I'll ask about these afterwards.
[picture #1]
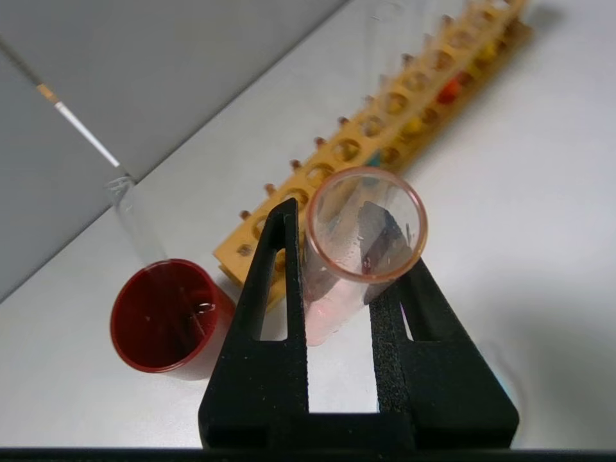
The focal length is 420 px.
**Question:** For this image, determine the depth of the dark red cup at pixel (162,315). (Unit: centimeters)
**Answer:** ~34.6 centimetres

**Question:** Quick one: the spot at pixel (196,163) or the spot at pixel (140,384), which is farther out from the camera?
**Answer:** the spot at pixel (196,163)

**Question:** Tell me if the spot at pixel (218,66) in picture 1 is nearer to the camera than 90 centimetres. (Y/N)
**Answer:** Y

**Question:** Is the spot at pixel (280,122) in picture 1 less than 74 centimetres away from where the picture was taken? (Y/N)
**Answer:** Y

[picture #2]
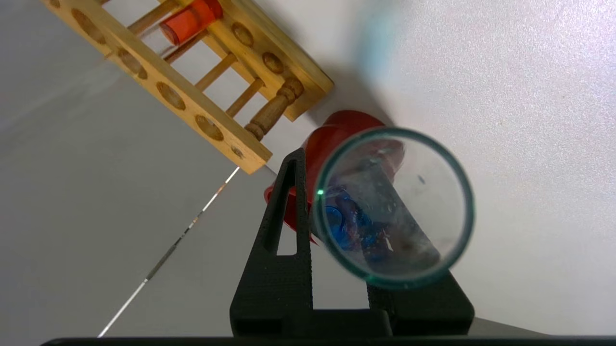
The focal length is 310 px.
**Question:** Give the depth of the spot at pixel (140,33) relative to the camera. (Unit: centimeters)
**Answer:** ~21.8 centimetres

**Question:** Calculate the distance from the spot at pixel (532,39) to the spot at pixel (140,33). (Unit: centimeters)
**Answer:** ~23.8 centimetres

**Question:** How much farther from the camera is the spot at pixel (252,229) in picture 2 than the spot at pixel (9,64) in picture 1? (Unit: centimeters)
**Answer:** 10.9 centimetres

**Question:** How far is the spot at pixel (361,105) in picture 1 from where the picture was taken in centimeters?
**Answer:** ~45.4 centimetres

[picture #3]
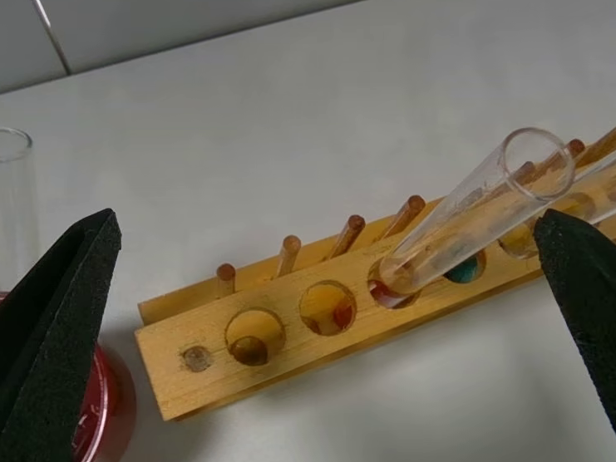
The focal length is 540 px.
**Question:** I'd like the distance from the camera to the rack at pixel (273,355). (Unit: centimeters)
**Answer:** ~19.9 centimetres

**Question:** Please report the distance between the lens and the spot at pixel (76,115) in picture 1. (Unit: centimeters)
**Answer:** ~35.9 centimetres

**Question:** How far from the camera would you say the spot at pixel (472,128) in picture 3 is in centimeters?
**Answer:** ~34.5 centimetres

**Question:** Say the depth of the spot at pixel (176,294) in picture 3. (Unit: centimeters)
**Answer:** ~27.1 centimetres

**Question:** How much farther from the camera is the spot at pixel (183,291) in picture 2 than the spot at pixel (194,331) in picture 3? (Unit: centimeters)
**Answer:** 16.3 centimetres

